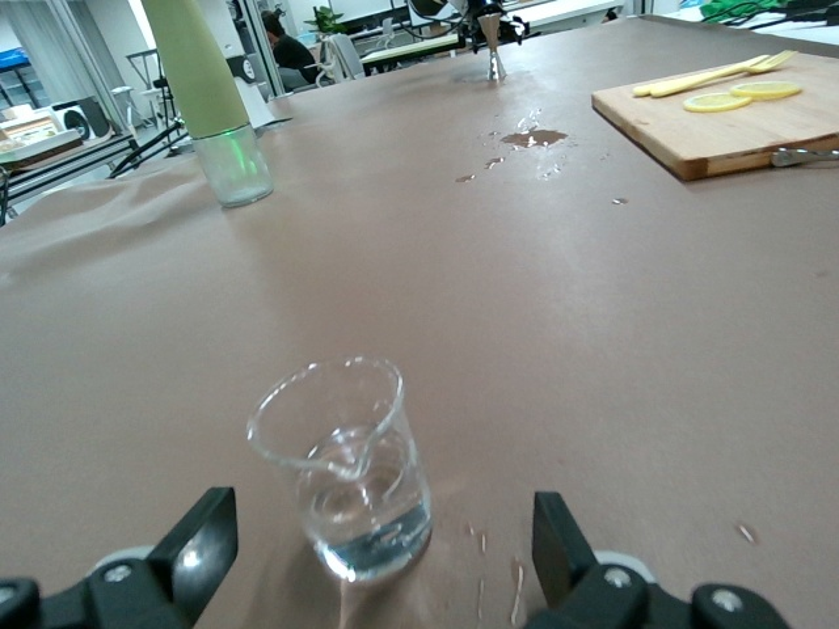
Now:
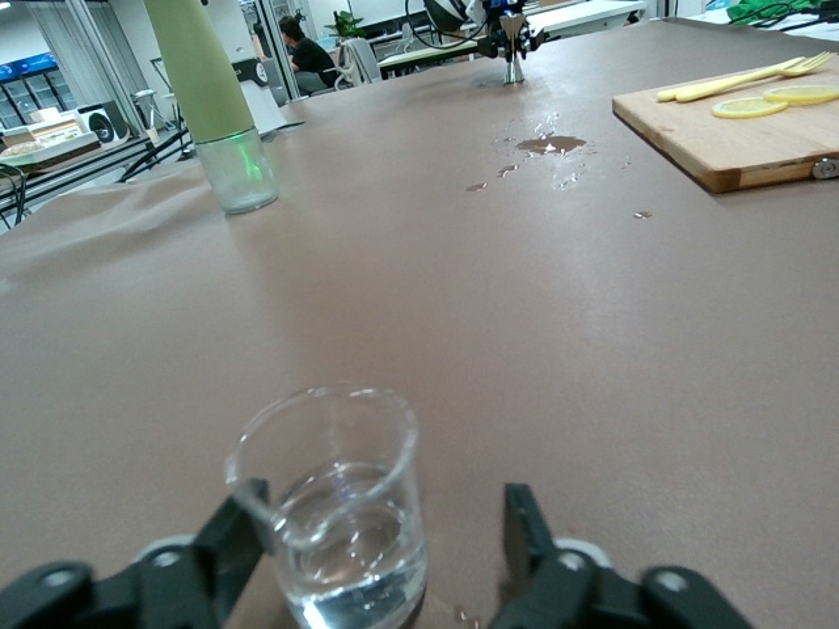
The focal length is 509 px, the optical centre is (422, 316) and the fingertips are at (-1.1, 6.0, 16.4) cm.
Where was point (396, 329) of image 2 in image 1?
[394, 308]
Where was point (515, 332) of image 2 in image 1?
[507, 305]
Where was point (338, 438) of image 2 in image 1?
[345, 406]
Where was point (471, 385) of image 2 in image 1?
[467, 353]
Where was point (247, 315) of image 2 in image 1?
[250, 300]
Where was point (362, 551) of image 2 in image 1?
[370, 498]
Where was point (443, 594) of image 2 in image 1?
[448, 534]
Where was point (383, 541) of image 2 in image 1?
[386, 487]
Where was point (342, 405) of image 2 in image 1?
[347, 376]
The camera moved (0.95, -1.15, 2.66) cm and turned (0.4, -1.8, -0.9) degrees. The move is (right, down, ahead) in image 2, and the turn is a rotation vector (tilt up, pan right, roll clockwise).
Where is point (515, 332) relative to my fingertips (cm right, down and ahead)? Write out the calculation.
In image 1: (507, 305)
Lens distortion: small
Corrected for the turn = (507, 305) rotated by (-0.4, 1.8, 0.9) degrees = (524, 310)
Shift in y = 310 - 332 = -22 px
Pixels from centre = 310 - 316 = -6 px
Depth = (focal length * move down - pixels from centre * move ahead) / shift = (509 * (-1.15) - (-6) * 2.66) / (-22) = (-585.35 - (-15.96)) / (-22) = -569.39 / (-22) = 25.9 cm
Right of the camera = (x - centre x) * depth / focal length = (515 - 422) * 25.9 / 509 = 4.7 cm
Down from the camera = (y - centre y) * depth / focal length = (332 - 316) * 25.9 / 509 = 0.8 cm
From the fingertips = (right, down, depth) - fingertips = (4.7, 0.8, 25.9) - (-1.1, 6.0, 16.4) = (5.8, -5.2, 9.5) cm
Would closing now pinch that exact spot? no
